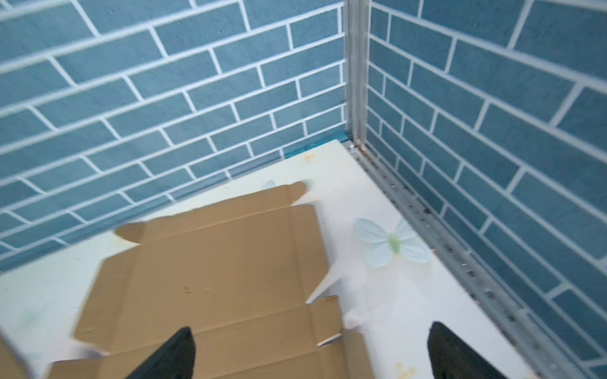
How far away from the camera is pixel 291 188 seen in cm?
45.1

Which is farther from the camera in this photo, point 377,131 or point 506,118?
point 377,131

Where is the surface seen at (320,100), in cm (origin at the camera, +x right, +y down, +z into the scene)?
(3.8, -17.2, 49.9)

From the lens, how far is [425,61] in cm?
32.1

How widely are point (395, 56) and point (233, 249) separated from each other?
0.38 meters

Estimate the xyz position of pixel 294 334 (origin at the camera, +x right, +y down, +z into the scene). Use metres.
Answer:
(-0.011, 0.171, 0.288)

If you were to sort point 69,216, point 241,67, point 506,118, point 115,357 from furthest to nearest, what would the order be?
point 69,216 > point 241,67 > point 115,357 > point 506,118

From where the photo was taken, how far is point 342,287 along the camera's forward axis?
31.5 centimetres

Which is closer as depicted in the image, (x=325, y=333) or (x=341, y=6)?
(x=325, y=333)

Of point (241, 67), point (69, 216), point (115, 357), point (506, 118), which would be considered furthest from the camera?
point (69, 216)

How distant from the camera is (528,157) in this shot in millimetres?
235

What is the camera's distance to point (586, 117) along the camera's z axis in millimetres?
186

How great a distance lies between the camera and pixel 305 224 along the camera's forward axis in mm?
393

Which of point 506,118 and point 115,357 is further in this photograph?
point 115,357

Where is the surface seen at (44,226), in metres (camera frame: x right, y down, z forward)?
(-0.479, 0.065, 0.444)

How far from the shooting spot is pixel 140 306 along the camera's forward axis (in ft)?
1.14

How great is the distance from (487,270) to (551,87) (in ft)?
0.78

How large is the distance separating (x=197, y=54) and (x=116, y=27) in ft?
0.31

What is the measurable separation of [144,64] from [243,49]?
14.4 centimetres

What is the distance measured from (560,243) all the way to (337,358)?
0.852 feet

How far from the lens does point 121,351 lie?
309 millimetres

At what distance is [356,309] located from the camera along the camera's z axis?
0.965 feet

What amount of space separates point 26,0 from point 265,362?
47.2cm
